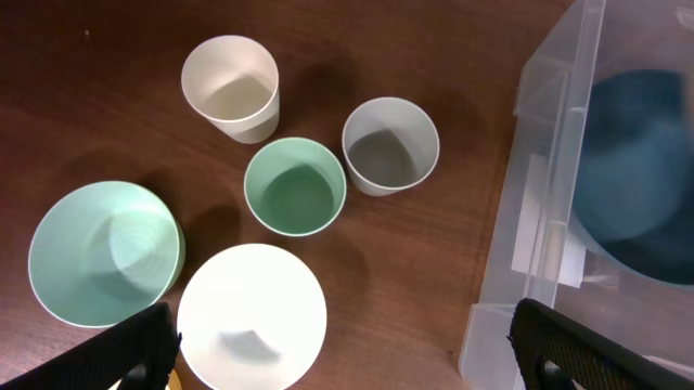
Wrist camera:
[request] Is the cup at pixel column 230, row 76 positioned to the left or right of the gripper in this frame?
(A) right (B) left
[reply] (B) left
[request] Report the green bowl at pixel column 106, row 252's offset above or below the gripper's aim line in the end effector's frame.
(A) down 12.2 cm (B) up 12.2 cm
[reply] (A) down 12.2 cm
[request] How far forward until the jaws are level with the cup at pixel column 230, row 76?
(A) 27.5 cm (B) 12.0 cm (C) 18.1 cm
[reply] (A) 27.5 cm
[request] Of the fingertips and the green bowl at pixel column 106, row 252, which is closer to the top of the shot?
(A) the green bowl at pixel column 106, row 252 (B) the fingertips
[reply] (A) the green bowl at pixel column 106, row 252
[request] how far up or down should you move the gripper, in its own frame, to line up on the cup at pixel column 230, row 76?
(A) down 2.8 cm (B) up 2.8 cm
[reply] (B) up 2.8 cm
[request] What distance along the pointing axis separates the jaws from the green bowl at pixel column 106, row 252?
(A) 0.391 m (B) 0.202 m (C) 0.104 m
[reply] (B) 0.202 m
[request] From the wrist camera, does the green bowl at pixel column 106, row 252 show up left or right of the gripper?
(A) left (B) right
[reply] (A) left
